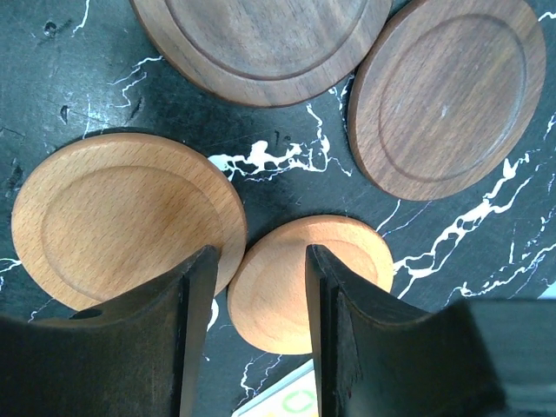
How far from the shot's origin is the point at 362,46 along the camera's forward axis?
0.123m

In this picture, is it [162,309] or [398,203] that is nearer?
[162,309]

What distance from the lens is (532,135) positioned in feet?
0.554

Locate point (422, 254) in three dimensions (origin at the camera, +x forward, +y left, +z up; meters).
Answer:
(0.192, -0.081, -0.024)

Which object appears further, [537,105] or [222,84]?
[537,105]

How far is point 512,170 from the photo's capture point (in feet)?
0.581

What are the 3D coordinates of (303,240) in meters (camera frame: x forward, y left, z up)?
(0.158, -0.012, -0.013)

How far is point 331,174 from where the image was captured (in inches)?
6.05

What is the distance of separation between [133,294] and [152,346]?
0.021 m

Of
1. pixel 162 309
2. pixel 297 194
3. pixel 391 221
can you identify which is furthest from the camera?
pixel 391 221

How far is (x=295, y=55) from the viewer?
12.0 centimetres

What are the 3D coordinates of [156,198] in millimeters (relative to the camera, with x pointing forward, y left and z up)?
(133, 48, 5)

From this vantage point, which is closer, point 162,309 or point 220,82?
point 162,309

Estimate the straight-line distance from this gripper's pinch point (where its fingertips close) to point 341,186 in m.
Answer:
0.048

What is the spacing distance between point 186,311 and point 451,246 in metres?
0.158

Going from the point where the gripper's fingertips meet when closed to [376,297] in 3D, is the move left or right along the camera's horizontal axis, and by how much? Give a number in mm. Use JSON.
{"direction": "right", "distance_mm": 33}

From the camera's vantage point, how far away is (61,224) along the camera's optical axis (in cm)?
12.9

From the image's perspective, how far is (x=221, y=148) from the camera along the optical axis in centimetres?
13.7

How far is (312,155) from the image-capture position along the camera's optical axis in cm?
14.7

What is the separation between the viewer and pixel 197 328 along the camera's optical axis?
0.115 m

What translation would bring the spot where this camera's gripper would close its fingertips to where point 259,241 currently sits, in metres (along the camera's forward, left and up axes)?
(0.009, 0.001, 0.003)

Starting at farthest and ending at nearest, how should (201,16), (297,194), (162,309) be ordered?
(297,194), (201,16), (162,309)

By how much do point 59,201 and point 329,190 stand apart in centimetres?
11.0

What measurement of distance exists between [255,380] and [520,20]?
225 mm

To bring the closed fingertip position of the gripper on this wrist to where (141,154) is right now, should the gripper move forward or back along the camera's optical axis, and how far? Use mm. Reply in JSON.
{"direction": "back", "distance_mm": 26}

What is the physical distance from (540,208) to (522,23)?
111 mm

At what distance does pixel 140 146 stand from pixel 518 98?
159 millimetres
